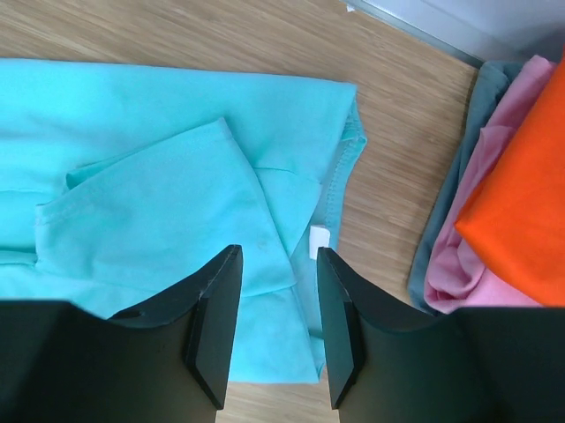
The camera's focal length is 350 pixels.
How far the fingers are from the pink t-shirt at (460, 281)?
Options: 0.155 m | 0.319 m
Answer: 0.155 m
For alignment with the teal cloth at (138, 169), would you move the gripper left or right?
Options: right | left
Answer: left
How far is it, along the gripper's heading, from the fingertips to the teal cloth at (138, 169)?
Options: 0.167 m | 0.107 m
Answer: 0.107 m
